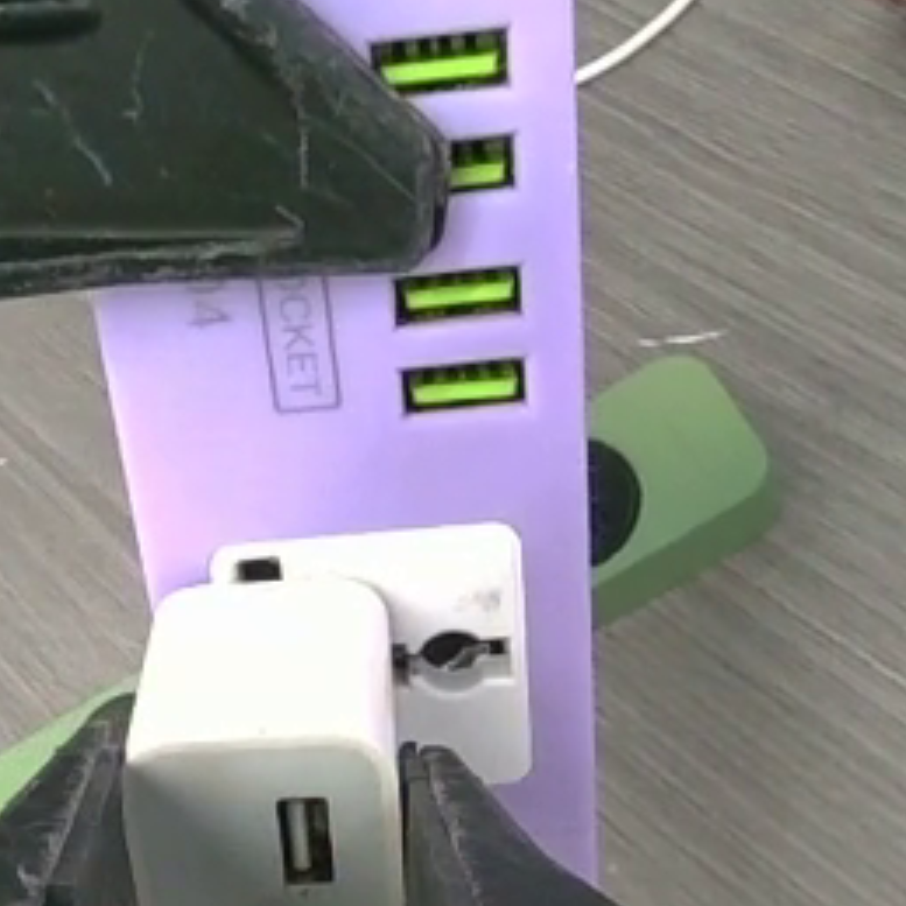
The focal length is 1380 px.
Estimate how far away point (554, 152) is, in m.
0.128
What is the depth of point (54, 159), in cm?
12.2
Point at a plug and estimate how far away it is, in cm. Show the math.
Position in the image: (264, 732)
Endpoints: (122, 773), (395, 762)
Apparent size = sqrt((395 - 122)^2 + (773 - 762)^2) = 273 px
Physical size ≈ 2.5 cm
Distance = focal length * physical size / apparent size = 1380 * 2.5 / 273 = 12.6 cm
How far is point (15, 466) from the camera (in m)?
0.454
